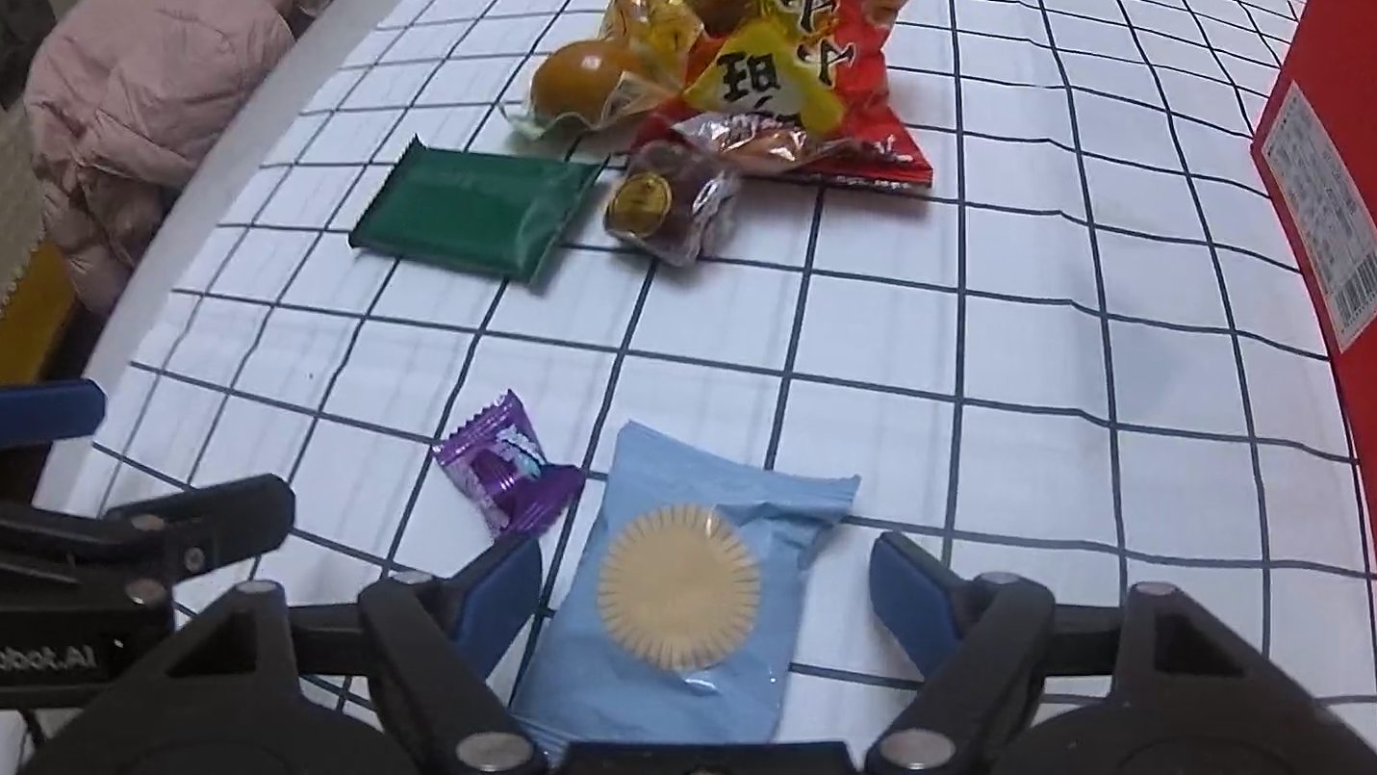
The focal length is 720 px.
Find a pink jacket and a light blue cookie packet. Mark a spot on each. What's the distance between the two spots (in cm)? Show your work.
Pink jacket: pixel (154, 63), depth ≈ 60.6 cm
Light blue cookie packet: pixel (587, 688), depth ≈ 14.8 cm
Offset across the image ≈ 78.2 cm
Depth offset = 60.6 − 14.8 = 45.8 cm
Straight-line distance = √(offset across the image² + depth offset²) = √(78.2² + 45.8²) = 90.6 cm
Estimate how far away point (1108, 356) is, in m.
0.187
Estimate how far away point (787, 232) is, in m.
0.224
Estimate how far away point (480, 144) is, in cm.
26.8
